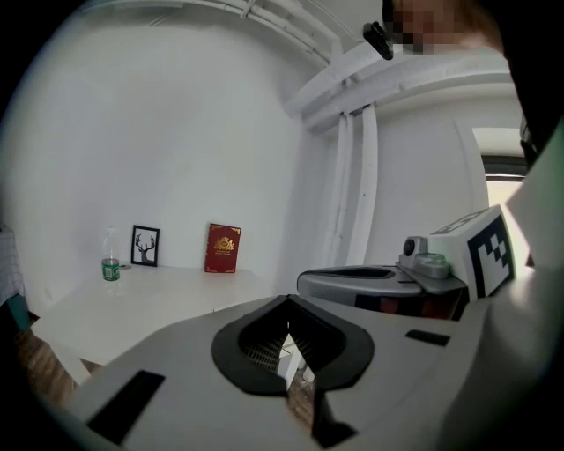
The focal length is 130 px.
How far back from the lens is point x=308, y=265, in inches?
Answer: 43.4 inches
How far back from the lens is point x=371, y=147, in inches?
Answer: 23.8 inches
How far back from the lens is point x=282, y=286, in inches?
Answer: 38.3 inches
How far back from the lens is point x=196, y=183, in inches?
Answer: 24.7 inches
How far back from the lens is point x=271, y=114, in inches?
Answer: 31.9 inches
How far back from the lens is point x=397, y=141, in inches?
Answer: 24.8 inches
